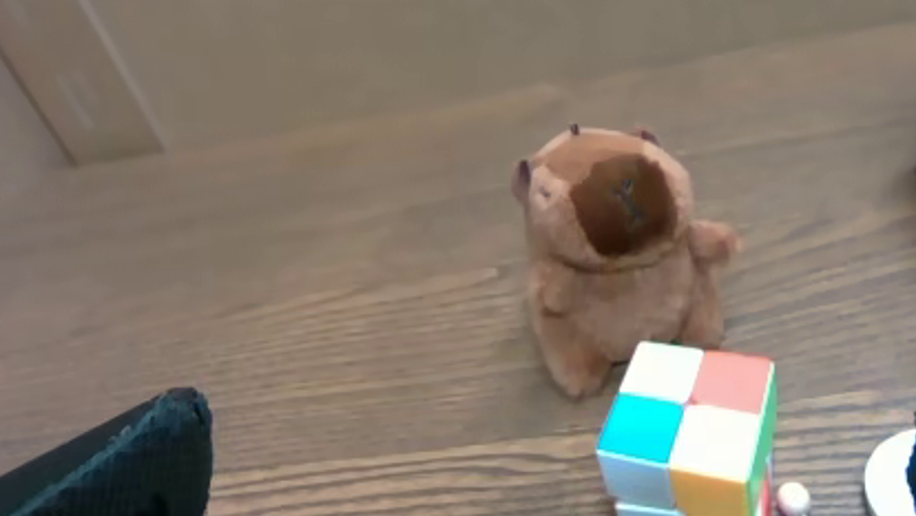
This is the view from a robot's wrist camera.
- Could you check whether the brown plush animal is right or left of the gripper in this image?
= right
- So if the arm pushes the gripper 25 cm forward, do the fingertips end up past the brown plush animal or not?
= Yes
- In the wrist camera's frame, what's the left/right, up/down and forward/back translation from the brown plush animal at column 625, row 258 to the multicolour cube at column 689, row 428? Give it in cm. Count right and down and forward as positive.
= [+1.7, +4.9, -4.7]
